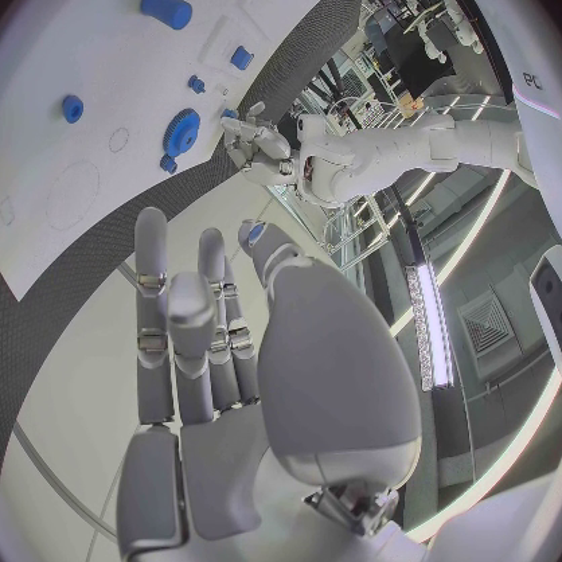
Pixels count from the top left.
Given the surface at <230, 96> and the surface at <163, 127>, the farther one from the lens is the surface at <230, 96>.
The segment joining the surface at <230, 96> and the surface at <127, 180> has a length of 20.3 centimeters.
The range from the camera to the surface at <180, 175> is 31.8 centimeters.
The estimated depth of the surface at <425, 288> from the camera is 55.0 centimeters.
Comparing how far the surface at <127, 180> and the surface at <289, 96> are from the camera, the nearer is the surface at <127, 180>.
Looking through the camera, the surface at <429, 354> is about 48.2 centimeters away.
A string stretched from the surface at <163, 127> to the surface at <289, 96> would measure 48.9 centimeters.
